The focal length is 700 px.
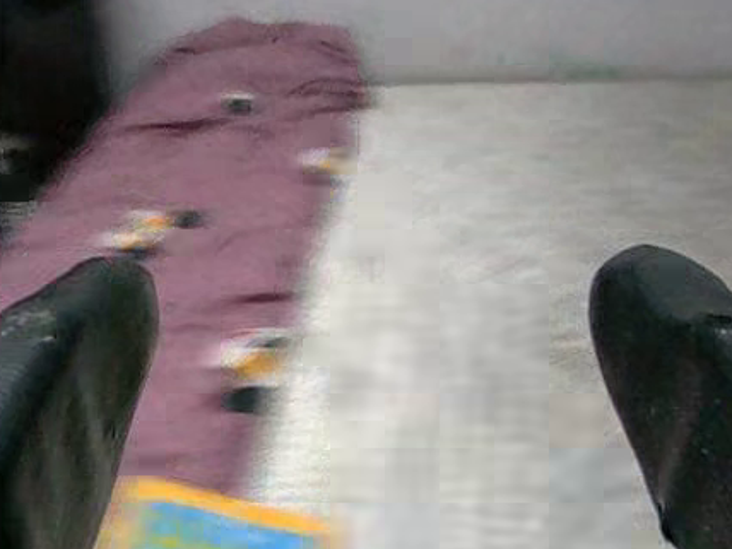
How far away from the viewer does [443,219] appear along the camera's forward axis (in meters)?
0.889

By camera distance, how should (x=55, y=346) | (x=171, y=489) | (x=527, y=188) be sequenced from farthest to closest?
1. (x=527, y=188)
2. (x=171, y=489)
3. (x=55, y=346)

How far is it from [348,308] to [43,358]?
67.6 cm

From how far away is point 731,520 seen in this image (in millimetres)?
71

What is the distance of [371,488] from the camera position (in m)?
0.546

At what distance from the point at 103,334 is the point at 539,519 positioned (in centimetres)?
49.5

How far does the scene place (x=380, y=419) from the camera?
605 mm

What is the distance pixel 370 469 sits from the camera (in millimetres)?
560

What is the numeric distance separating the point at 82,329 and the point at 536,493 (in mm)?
515

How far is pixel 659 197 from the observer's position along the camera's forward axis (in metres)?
0.907

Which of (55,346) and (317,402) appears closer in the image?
(55,346)

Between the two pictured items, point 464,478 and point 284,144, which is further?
point 284,144

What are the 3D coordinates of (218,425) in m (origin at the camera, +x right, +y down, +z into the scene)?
(-0.124, 0.125, 0.580)

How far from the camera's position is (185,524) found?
1.610 ft

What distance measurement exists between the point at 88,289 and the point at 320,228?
802mm

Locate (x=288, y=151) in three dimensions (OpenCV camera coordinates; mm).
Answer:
(-117, -184, 1036)

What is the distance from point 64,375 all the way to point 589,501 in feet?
1.720

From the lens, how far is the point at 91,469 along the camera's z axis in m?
0.079

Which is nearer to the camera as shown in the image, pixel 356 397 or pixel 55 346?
pixel 55 346

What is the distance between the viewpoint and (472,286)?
2.511 ft

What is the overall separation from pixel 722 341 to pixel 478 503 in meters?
0.490

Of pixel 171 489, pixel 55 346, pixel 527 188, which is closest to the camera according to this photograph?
pixel 55 346

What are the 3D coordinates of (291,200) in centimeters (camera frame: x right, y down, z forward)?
(-9.8, -9.7, 91.4)
